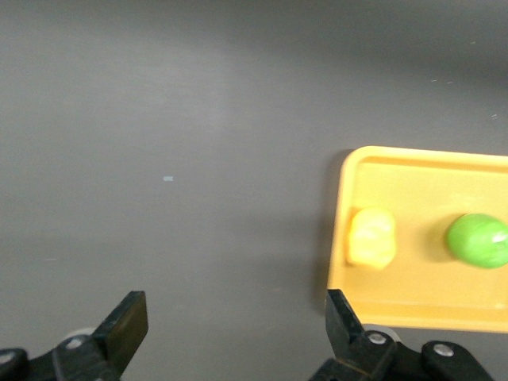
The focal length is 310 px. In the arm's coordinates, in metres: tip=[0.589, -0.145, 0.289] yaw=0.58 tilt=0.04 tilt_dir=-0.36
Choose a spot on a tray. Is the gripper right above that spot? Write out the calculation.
Tray: at (425, 290)
Going straight down, the gripper lands at: (245, 213)
Gap right in the image ≈ 0.279 m
Gap up in the image ≈ -0.130 m
Image right, in the arm's axes = (cos(yaw), sin(yaw)) = (cos(0.58), sin(0.58)) = (0.836, 0.548)
Image up, in the arm's axes = (-sin(yaw), cos(yaw)) = (-0.548, 0.836)
Move = gap right * image right + gap up * image up = 0.279 * (0.836, 0.548) + (-0.130) * (-0.548, 0.836) = (0.304, 0.044) m
Goal = tip + move = (0.589, -0.145) + (0.304, 0.044) = (0.893, -0.101) m
Length of the move = sqrt(0.304^2 + 0.044^2) = 0.307 m
Lined up (within 0.02 m)? 0.307 >= 0.02, so no
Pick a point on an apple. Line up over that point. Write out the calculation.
Apple: at (477, 237)
Going straight down, the gripper lands at: (245, 213)
Gap right in the image ≈ 0.317 m
Gap up in the image ≈ -0.033 m
Image right, in the arm's axes = (cos(yaw), sin(yaw)) = (cos(0.58), sin(0.58)) = (0.836, 0.548)
Image up, in the arm's axes = (-sin(yaw), cos(yaw)) = (-0.548, 0.836)
Move = gap right * image right + gap up * image up = 0.317 * (0.836, 0.548) + (-0.033) * (-0.548, 0.836) = (0.283, 0.146) m
Goal = tip + move = (0.589, -0.145) + (0.283, 0.146) = (0.872, 0.001) m
Length of the move = sqrt(0.283^2 + 0.146^2) = 0.318 m
Lined up already (within 0.02 m)? 0.318 >= 0.02, so no
